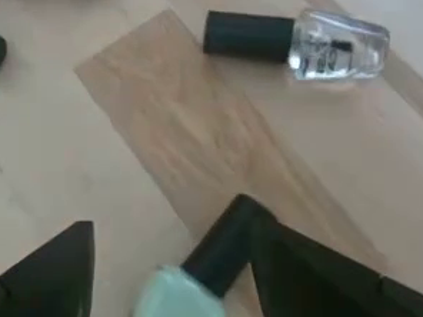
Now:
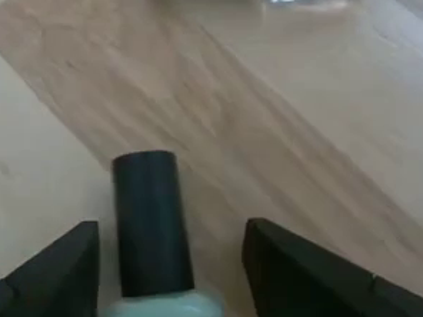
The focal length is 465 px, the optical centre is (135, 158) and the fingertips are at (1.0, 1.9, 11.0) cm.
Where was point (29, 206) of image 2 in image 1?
[99, 206]
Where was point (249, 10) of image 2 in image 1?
[278, 83]
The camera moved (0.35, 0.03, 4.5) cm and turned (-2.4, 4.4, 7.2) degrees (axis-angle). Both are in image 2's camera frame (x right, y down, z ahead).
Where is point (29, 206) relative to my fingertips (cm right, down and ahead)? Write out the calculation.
Same point in image 1: (99, 206)
Lens distortion: small
Corrected for the turn = (99, 206) rotated by (2.4, -4.4, -7.2) degrees = (68, 193)
Disparity in x = 68 - 29 = 39 px
Pixels from centre = 68 - 135 = -67 px
Depth = (focal length · move right - pixels from centre · move ahead) / disparity = (465 · 0.35 - (-67) · 4.5) / 39 = (162.75 - (-301.5)) / 39 = 464.25 / 39 = 11.9 cm
Right of the camera = (x - centre x) · depth / focal length = (29 - 135) · 11.9 / 465 = -2.7 cm
Down from the camera = (y - centre y) · depth / focal length = (206 - 158) · 11.9 / 465 = 1.2 cm
Offset = (right, down, depth) - fingertips = (-2.7, 1.2, 11.9) - (1.0, 1.9, 11.0) = (-3.7, -0.7, 0.9) cm
Would the fingertips close on that exact spot? maybe
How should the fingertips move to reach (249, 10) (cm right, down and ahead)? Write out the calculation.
Same point in image 1: (278, 83)
Lens distortion: small
Corrected for the turn = (278, 83) rotated by (2.4, -4.4, -7.2) degrees = (229, 50)
Disparity in y = 50 - 10 = 40 px
Pixels from centre = 50 - 158 = -108 px
Depth = (focal length · move down - pixels from centre · move ahead) / disparity = (465 · 0.03 - (-108) · 4.5) / 40 = (13.95 - (-486)) / 40 = 499.95 / 40 = 12.5 cm
Right of the camera = (x - centre x) · depth / focal length = (249 - 135) · 12.5 / 465 = 3.1 cm
Down from the camera = (y - centre y) · depth / focal length = (10 - 158) · 12.5 / 465 = -4.0 cm
Offset = (right, down, depth) - fingertips = (3.1, -4.0, 12.5) - (1.0, 1.9, 11.0) = (2.1, -5.9, 1.5) cm
Would the fingertips close on that exact spot? no
